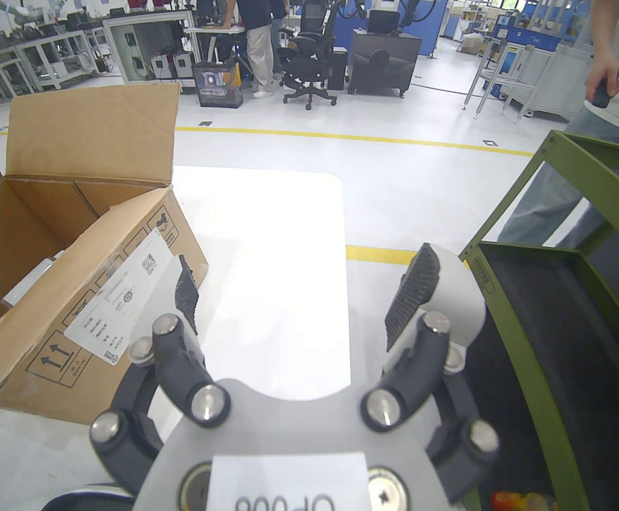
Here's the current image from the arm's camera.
- Check the photo: how much farther is the spot at (234, 87) than the spot at (382, 173) (m)? Tell me briefly.
- Around 0.8 metres, I think.
- Pick the farther one: the spot at (352, 124) or the spot at (259, 280). Tell me briefly.
- I think the spot at (352, 124).
- Pick the farther one: the spot at (418, 109) or the spot at (492, 13). Tell me briefly.
- The spot at (492, 13) lies farther out.
- How far is the spot at (157, 45) from me, looking through this camera (m)? Tell me briefly.
- Around 2.8 metres.
